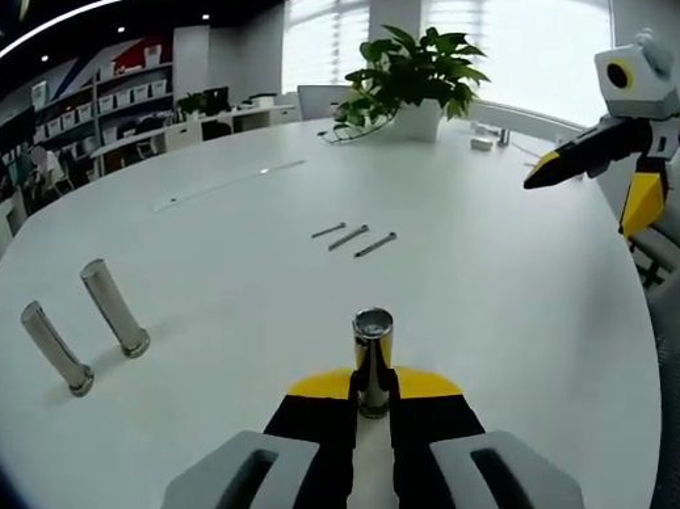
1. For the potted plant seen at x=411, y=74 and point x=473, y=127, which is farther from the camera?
point x=473, y=127
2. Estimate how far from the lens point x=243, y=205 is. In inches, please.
13.3 in
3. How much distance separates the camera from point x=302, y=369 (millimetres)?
144 mm
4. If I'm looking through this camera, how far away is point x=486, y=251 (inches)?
9.4 in
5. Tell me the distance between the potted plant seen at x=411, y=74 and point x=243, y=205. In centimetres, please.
60.5 cm
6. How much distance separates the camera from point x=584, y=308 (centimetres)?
16.0 cm
